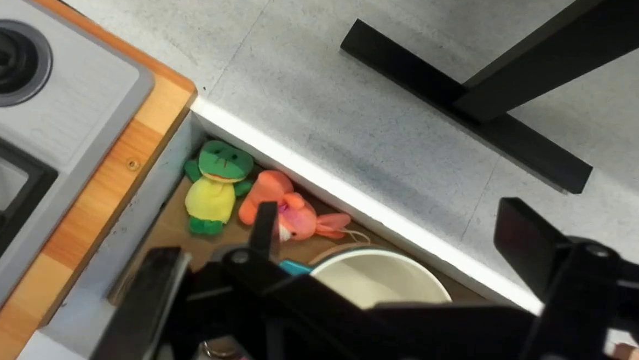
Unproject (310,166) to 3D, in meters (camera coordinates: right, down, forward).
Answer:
(-0.006, -0.009, 0.275)

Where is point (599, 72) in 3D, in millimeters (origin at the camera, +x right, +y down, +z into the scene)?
(676, -259, 955)

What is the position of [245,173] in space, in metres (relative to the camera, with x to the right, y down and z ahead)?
(-0.059, -0.005, 0.320)

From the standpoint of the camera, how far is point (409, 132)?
0.895 metres

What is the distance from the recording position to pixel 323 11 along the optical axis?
913 mm

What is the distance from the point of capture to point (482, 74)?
0.759 m

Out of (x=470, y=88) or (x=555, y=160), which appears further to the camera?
(x=555, y=160)

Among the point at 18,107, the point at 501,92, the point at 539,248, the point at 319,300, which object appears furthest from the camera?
the point at 501,92

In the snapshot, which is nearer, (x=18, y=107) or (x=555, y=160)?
(x=18, y=107)

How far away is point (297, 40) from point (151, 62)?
27.10 inches

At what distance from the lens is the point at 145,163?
0.823ft

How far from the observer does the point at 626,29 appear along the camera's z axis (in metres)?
0.445

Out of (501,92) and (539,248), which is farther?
(501,92)

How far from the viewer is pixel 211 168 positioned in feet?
1.047

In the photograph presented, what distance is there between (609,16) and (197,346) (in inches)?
21.16

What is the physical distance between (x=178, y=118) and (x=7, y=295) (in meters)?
0.134

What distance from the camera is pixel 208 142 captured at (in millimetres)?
326

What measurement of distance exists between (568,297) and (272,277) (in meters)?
0.072

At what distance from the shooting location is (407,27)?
92.6 cm

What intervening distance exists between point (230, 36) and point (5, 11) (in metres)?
0.690

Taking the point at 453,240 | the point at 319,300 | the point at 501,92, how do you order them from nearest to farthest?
the point at 319,300
the point at 501,92
the point at 453,240

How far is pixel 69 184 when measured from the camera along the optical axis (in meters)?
0.227

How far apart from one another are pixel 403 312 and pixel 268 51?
86.8 centimetres
